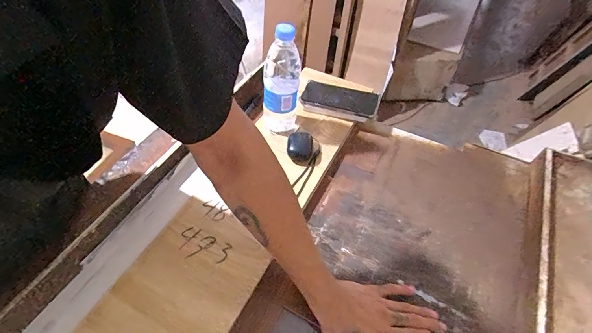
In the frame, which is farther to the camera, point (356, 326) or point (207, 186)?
point (207, 186)

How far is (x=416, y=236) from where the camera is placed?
52.2 cm

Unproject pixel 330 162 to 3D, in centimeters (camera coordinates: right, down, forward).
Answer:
(7.0, -0.7, 61.9)

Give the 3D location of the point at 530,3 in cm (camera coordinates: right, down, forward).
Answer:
(118.6, -82.5, 157.2)

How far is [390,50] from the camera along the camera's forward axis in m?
1.352

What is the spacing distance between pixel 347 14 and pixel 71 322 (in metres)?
1.386

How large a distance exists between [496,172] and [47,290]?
764 mm

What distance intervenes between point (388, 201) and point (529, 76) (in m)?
1.662

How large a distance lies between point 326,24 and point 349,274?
1.261 meters

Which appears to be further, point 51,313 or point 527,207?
point 527,207

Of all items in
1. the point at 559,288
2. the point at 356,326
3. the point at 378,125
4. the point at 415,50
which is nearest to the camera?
the point at 356,326

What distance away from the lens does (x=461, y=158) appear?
613 millimetres

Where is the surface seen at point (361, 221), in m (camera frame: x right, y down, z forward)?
(0.114, 0.095, 0.541)

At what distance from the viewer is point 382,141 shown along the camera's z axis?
2.125 ft

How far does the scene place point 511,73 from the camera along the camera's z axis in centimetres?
170.1

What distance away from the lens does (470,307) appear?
0.447m

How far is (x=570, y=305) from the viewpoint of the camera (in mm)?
421

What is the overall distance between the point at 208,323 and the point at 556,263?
51.0 cm

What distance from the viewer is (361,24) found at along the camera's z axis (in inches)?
54.77

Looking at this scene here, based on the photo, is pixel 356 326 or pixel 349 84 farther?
pixel 349 84

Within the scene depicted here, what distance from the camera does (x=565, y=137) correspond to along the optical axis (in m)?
0.950

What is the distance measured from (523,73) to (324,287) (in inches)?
74.06

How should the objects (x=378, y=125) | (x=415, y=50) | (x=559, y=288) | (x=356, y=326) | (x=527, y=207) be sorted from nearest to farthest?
(x=356, y=326) < (x=559, y=288) < (x=527, y=207) < (x=378, y=125) < (x=415, y=50)
